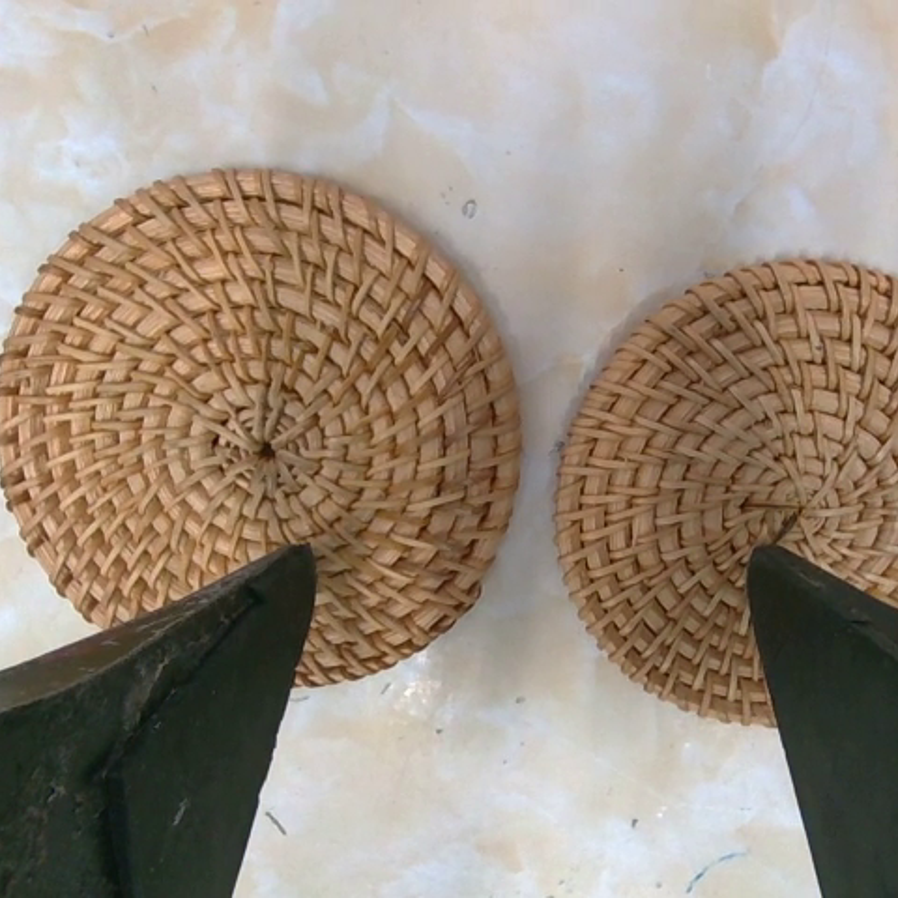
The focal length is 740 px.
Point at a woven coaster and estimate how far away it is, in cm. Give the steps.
Position in the image: (247, 369)
Edge pixels: (5, 343), (514, 489)
Apparent size = √((514 − 5)² + (489 − 343)²) = 530 px
Physical size ≈ 10.7 cm
Depth = focal length × physical size ÷ apparent size = 740 × 10.7 ÷ 530 = 14.9 cm
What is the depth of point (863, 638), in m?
0.096
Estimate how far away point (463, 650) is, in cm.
16.2
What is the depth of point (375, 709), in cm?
16.5
